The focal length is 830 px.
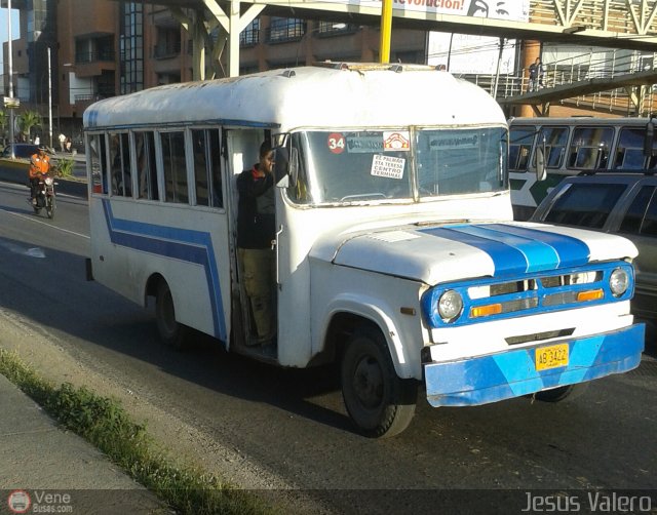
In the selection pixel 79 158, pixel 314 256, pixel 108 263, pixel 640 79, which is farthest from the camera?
pixel 79 158

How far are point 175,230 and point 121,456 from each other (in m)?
3.23

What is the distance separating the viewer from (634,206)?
862 centimetres

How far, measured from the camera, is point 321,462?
5426 millimetres

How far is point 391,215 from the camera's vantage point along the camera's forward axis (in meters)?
6.49

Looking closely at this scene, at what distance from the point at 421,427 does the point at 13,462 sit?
2.77 metres

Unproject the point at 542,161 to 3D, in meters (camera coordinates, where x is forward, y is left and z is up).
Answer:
(7.60, -1.96, 0.88)

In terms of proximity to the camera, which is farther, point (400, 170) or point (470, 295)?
point (400, 170)

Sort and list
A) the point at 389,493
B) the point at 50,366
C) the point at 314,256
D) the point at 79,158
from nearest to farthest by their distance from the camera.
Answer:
1. the point at 389,493
2. the point at 314,256
3. the point at 50,366
4. the point at 79,158

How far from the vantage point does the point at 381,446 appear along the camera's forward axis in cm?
566

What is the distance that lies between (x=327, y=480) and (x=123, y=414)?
1.57 metres

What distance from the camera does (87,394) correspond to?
6027mm

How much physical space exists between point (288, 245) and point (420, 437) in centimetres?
170

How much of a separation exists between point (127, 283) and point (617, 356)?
5.44 metres

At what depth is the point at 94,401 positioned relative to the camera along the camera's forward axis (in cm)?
582

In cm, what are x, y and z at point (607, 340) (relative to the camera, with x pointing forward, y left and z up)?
(573, -192, -57)

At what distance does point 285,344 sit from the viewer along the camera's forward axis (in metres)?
6.41

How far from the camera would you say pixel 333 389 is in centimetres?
705

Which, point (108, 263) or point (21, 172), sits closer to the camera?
point (108, 263)

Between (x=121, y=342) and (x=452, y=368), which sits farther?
(x=121, y=342)

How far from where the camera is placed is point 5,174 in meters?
37.7

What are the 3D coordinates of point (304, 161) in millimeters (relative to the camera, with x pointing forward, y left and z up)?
(6258, 182, 723)

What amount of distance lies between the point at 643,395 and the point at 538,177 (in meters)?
2.17
